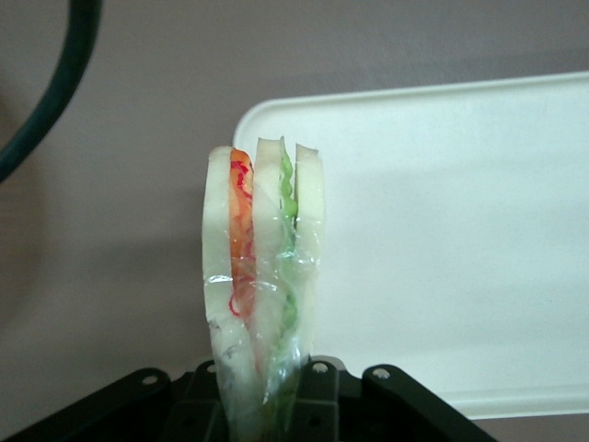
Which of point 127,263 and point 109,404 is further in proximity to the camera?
point 127,263

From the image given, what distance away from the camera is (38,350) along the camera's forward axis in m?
0.307

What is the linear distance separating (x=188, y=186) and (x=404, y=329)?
21.1 cm

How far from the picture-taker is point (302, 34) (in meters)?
0.263

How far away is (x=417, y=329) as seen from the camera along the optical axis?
295 mm

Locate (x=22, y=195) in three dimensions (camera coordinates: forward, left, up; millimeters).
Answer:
(286, 221, 24)

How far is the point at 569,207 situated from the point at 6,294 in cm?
46.4

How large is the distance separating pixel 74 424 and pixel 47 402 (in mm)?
298

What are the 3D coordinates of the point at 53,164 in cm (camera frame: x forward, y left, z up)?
(28.1, 19.3, 4.9)

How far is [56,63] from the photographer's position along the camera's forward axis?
0.269 metres

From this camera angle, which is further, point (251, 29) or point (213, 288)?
point (251, 29)

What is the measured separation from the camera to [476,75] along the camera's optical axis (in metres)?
0.265

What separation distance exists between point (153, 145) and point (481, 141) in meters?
0.253

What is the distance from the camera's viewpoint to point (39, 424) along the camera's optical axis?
0.302 ft

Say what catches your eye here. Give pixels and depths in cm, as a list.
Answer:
- tray (460,231): 28.1 cm
- sandwich (265,275): 11.0 cm

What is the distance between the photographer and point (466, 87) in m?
0.265

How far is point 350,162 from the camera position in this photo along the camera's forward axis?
0.897 feet

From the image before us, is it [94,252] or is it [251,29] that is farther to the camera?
[94,252]
